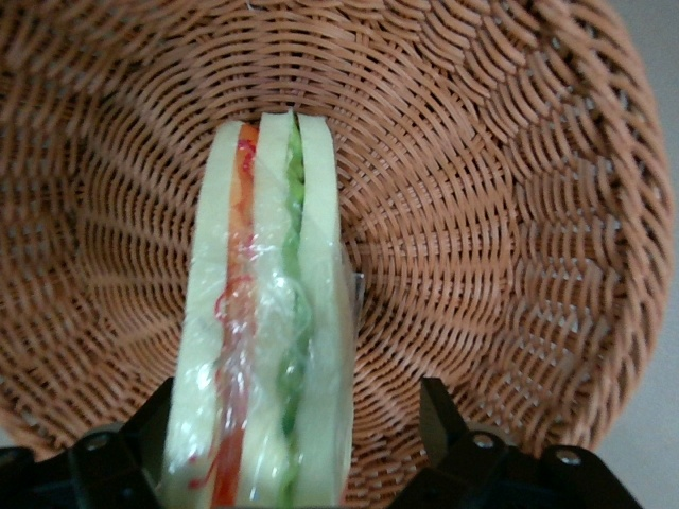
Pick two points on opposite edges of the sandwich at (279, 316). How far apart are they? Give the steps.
Actual span ≈ 5.6 cm
Opposite edges: (185, 304), (354, 326)
Span in the image = sqrt((354 - 185)^2 + (326 - 304)^2) = 170 px
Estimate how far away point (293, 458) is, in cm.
11.0
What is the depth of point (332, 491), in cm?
11.2
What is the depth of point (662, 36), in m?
0.169
